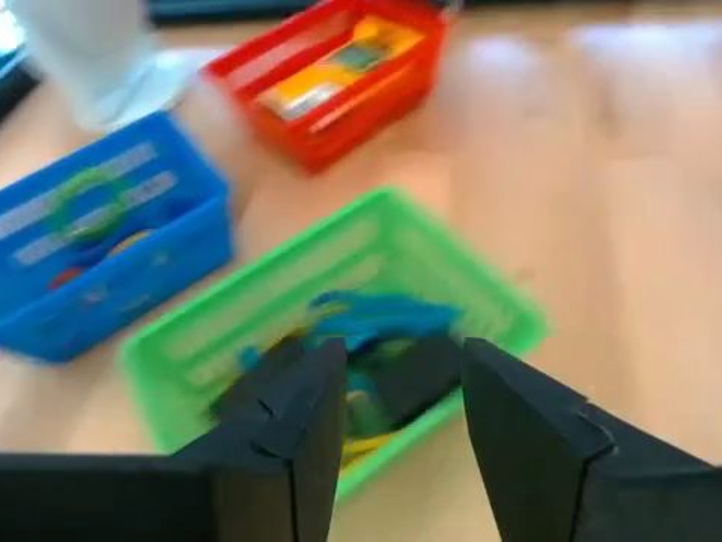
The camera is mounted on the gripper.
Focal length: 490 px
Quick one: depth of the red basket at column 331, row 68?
about 397 millimetres
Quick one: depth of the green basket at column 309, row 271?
about 250 millimetres
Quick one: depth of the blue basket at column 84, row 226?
about 335 millimetres
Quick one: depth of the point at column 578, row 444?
about 61 millimetres
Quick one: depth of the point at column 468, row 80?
about 403 millimetres
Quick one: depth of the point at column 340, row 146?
about 356 millimetres
